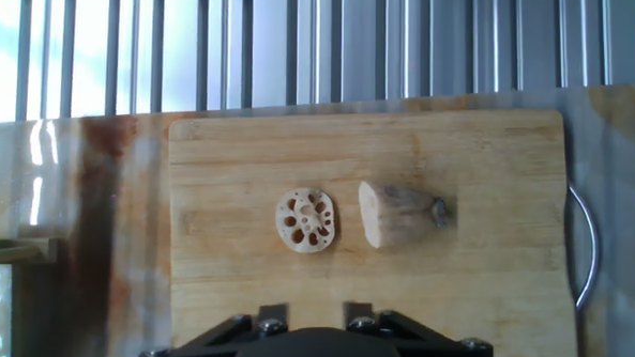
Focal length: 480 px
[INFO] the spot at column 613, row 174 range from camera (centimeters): 42.1
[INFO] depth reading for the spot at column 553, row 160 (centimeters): 40.8
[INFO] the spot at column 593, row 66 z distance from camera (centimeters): 43.0
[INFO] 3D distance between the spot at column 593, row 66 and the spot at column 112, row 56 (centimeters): 43.0
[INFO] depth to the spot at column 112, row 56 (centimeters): 43.9
